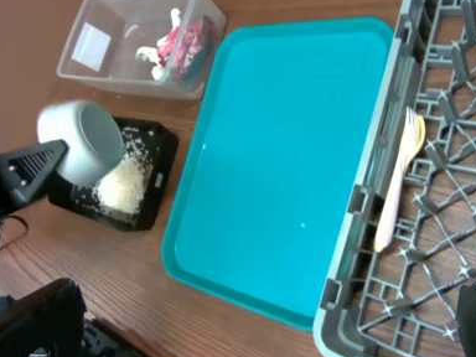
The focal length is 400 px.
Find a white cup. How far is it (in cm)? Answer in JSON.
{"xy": [77, 123], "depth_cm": 49.3}
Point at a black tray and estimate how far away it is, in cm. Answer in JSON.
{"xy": [71, 197], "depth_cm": 75.4}
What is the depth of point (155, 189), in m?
0.661
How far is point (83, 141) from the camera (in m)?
0.492
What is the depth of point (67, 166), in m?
0.492
